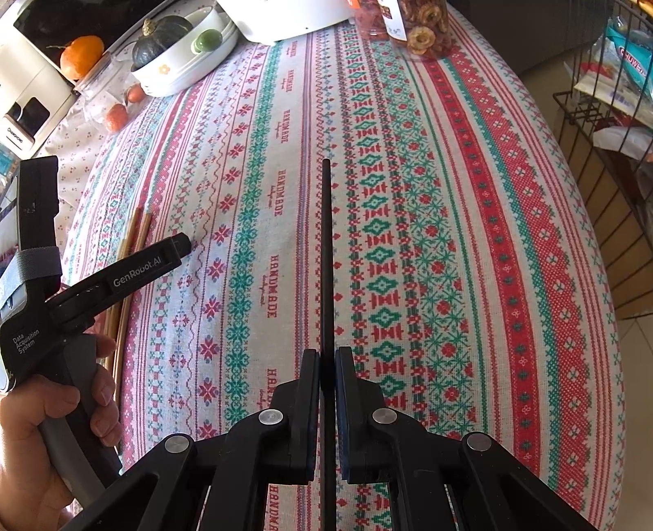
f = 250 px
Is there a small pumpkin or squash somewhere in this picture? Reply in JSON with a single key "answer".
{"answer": "yes"}
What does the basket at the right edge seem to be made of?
Dark metal wire
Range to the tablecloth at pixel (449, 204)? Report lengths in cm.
16.6
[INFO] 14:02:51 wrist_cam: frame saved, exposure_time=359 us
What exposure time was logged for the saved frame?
359 us
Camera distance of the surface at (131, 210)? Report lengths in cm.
28.4
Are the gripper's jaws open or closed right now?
The gripper looks closed, or very nearly so, with its two jaws close together around the thin black stick.
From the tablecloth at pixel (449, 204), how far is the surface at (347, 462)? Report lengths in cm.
15.0
